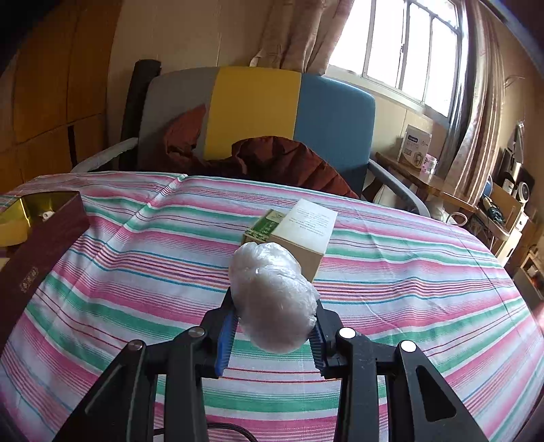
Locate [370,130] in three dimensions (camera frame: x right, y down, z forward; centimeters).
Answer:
(46.4, -50.1, 79.8)

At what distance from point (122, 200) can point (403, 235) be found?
0.491 metres

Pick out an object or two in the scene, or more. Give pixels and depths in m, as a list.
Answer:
- striped cloth (407,289): 0.218 m

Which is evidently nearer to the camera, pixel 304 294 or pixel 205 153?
pixel 304 294

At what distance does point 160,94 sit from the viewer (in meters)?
0.721

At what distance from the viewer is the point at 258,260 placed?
0.360ft

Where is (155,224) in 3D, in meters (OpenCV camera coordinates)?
(-0.151, -0.017, 0.244)

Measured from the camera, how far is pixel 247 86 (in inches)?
28.55

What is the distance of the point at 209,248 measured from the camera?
227 mm

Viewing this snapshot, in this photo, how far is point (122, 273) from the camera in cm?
17.0

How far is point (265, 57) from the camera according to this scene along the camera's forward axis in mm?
779

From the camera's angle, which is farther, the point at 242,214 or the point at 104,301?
the point at 242,214

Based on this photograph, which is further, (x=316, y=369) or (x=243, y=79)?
(x=243, y=79)

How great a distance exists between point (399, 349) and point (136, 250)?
0.246 metres

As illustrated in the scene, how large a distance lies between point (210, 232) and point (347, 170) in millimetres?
807

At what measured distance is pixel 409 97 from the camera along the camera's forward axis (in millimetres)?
915

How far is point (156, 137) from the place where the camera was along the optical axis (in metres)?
0.805

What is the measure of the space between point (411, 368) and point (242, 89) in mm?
981
